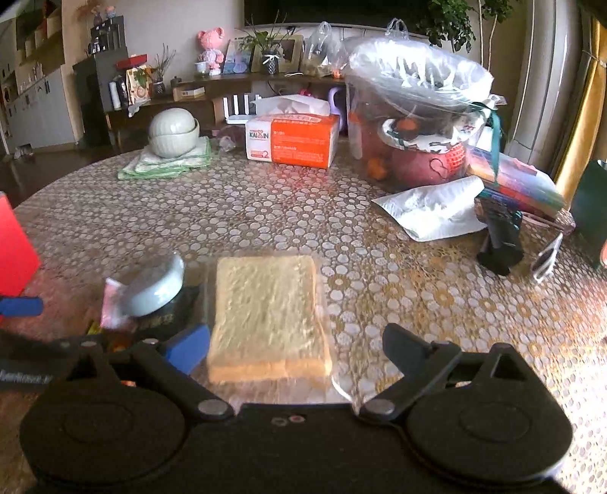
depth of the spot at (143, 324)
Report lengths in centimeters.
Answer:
Close to 16.7 cm.
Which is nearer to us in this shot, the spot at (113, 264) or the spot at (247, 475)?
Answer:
The spot at (247, 475) is the nearer one.
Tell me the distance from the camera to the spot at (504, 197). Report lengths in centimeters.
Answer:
Around 34.0 cm.
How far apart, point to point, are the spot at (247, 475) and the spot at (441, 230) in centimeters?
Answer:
Best guess: 31.2 cm.
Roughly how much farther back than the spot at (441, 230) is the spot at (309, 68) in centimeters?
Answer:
99.0 cm farther.
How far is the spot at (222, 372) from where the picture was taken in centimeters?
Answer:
It's 16.1 cm away.
